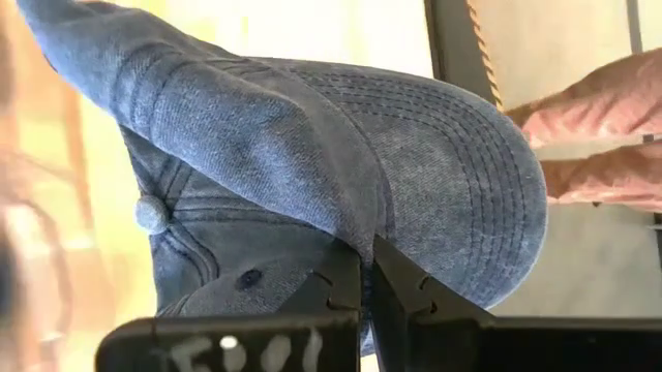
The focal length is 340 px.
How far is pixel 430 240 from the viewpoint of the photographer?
0.130m

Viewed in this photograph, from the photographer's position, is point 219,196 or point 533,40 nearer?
point 219,196

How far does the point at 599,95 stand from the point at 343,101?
2.478 ft

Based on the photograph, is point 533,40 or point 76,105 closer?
point 76,105

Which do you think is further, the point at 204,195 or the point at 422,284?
the point at 204,195

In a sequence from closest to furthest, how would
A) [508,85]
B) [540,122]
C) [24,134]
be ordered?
1. [24,134]
2. [540,122]
3. [508,85]

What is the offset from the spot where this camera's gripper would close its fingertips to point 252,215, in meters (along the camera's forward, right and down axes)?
(0.003, -0.037, -0.010)

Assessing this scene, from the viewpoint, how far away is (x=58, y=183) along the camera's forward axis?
0.251 m

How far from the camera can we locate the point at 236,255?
114 millimetres

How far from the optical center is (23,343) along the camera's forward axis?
24.3 centimetres

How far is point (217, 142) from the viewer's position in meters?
0.101

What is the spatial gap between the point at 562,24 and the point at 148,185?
1.843 metres

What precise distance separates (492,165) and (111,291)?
0.283 meters

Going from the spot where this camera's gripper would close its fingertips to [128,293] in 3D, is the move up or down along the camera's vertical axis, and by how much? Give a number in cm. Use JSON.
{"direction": "down", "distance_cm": 6.4}

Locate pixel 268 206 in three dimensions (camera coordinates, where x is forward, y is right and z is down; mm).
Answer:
(104, -20, 5)

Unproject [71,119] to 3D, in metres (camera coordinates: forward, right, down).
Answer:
(0.255, -0.202, -0.054)

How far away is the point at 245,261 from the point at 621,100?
78.3 centimetres

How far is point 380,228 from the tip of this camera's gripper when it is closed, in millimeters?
13

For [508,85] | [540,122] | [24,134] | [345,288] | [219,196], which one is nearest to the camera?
[345,288]

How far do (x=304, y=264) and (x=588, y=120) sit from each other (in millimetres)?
811

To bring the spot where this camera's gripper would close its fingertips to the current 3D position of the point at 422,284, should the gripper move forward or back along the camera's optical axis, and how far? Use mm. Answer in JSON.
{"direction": "back", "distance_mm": 39}

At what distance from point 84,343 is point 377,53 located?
34.9cm

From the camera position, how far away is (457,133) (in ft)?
0.442

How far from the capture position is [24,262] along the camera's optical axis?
244 mm

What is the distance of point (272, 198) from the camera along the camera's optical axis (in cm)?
10.3

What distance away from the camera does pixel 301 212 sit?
10.0cm

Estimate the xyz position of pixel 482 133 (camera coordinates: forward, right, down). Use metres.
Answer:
(0.135, 0.060, -0.023)
